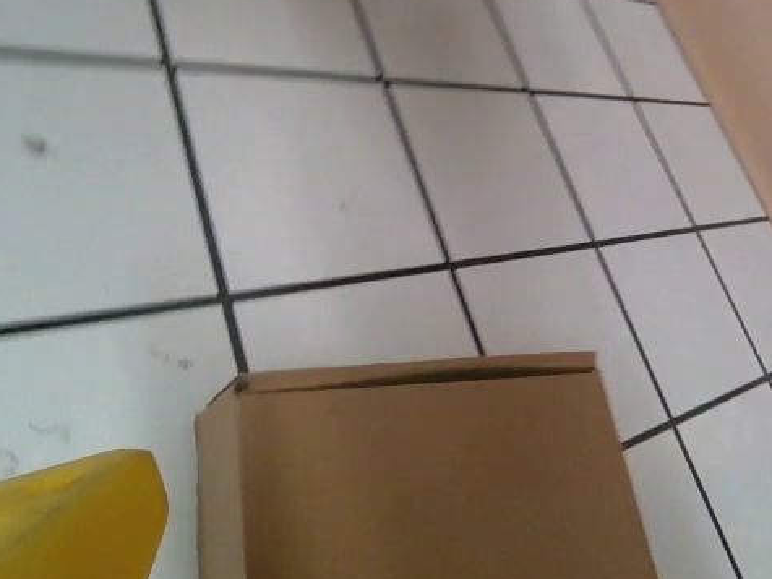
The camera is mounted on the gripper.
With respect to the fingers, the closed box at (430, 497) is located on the left.
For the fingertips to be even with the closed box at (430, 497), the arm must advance 65 millimeters.
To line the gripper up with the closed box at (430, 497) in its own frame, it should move 11 millimeters to the left and 76 millimeters down.
